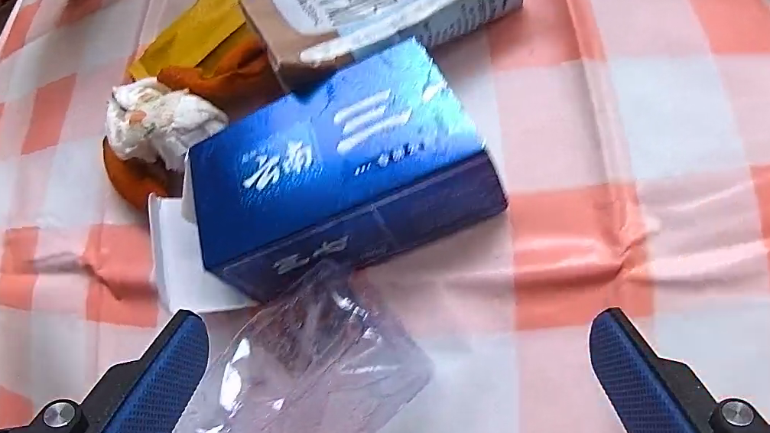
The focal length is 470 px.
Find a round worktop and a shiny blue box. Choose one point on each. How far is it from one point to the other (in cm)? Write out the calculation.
Round worktop: pixel (631, 114), depth ≈ 18.2 cm
Shiny blue box: pixel (349, 175), depth ≈ 15.6 cm
Difference across the image ≈ 11.8 cm
Depth difference = 18.2 - 15.6 = 2.6 cm
Straight-line distance = sqrt(difference across the image^2 + depth difference^2) = sqrt(11.8^2 + 2.6^2) = 12.1 cm
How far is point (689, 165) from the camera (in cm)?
17.1
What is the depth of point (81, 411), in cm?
6.5
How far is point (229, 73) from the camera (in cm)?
20.9
